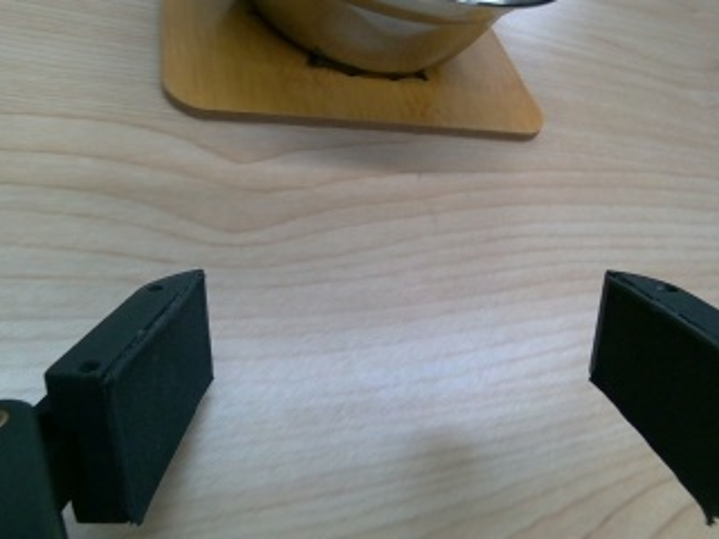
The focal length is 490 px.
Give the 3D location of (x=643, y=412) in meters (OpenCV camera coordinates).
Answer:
(0.049, 0.025, 0.084)

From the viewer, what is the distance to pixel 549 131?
0.195m

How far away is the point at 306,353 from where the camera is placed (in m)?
0.116

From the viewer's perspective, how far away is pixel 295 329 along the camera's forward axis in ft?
0.387

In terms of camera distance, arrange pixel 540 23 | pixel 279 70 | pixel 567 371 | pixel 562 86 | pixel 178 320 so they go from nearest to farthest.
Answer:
pixel 178 320 < pixel 567 371 < pixel 279 70 < pixel 562 86 < pixel 540 23

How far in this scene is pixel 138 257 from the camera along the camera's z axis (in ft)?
0.382

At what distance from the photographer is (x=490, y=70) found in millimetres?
201

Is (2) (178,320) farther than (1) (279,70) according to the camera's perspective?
No

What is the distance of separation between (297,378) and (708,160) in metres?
0.218

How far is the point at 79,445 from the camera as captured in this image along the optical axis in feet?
0.203

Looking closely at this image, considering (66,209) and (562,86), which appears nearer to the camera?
(66,209)

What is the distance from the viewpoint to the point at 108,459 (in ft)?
0.204

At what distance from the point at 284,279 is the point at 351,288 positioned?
0.058ft

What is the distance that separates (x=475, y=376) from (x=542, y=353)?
0.078 feet

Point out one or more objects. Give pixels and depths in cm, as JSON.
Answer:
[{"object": "bowl", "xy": [378, 28], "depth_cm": 14.7}]

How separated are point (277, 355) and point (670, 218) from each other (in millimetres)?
163

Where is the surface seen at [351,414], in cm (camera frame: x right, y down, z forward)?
(-0.2, 3.3, 11.1)

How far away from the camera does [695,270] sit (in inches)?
6.87
